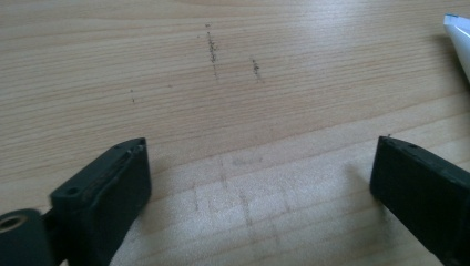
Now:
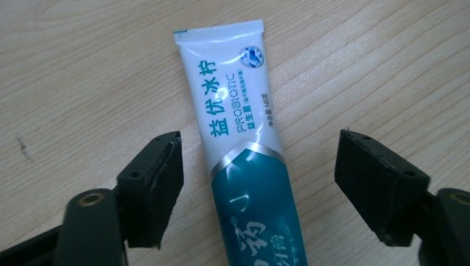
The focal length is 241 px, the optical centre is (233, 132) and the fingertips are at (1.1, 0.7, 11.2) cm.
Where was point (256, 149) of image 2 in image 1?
out of view
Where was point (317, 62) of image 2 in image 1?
out of view
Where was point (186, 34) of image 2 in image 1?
[455, 18]
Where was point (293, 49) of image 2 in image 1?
out of view
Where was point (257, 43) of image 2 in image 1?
out of view
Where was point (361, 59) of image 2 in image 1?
out of view
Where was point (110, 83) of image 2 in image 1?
[356, 43]
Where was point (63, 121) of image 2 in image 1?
[303, 58]
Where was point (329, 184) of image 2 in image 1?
out of view
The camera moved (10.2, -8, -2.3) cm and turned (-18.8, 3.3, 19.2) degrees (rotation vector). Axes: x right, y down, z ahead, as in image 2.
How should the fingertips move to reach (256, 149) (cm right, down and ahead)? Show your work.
Same point in image 1: out of view, so can't triangulate
Depth ~ 10.5 cm
Right of the camera = (x - centre x) * depth / focal length = (256 - 233) * 10.5 / 241 = 1.0 cm
Down from the camera = (y - centre y) * depth / focal length = (149 - 132) * 10.5 / 241 = 0.7 cm
From the fingertips = (right, down, depth) - fingertips = (1.0, 0.7, 10.5) - (1.1, 0.7, 11.2) = (-0.1, 0.0, -0.7) cm
Between the fingers? yes
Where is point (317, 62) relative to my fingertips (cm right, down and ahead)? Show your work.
Same point in image 1: out of view, so can't triangulate
Depth ~ 12.7 cm
Right of the camera = (x - centre x) * depth / focal length = (317 - 233) * 12.7 / 241 = 4.4 cm
Down from the camera = (y - centre y) * depth / focal length = (62 - 132) * 12.7 / 241 = -3.7 cm
From the fingertips = (right, down, depth) - fingertips = (4.4, -3.7, 12.7) - (1.1, 0.7, 11.2) = (3.3, -4.4, 1.5) cm
Between the fingers? no
